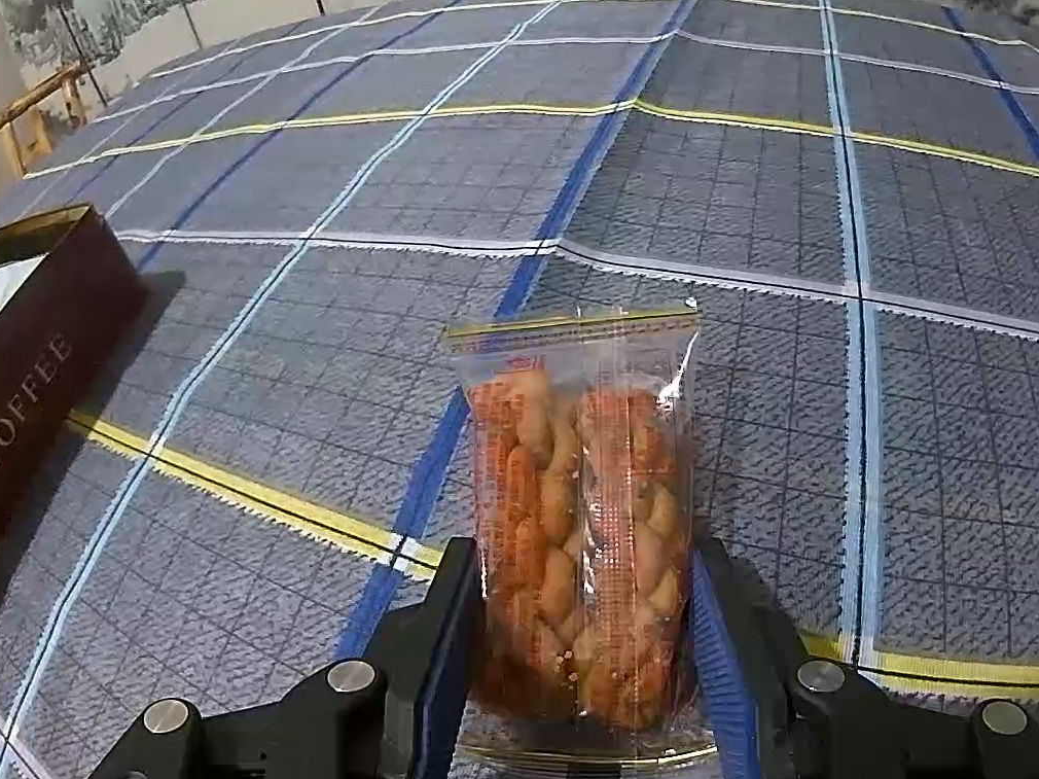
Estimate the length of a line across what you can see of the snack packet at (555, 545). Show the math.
True size: about 4.0 cm
Edges: (479, 549), (690, 539)
Size in the image = sqrt((690 - 479)^2 + (549 - 539)^2) = 211 px
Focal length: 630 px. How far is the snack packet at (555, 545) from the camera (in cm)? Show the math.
Depth = focal length * true size / size in the image = 630 * 4.0 / 211 = 11.9 cm
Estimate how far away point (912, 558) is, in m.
0.122
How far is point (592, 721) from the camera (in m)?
0.103
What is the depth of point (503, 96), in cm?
30.1
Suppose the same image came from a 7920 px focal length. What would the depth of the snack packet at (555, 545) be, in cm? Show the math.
Depth = focal length * true size / size in the image = 7920 * 4.0 / 211 = 150.1 cm
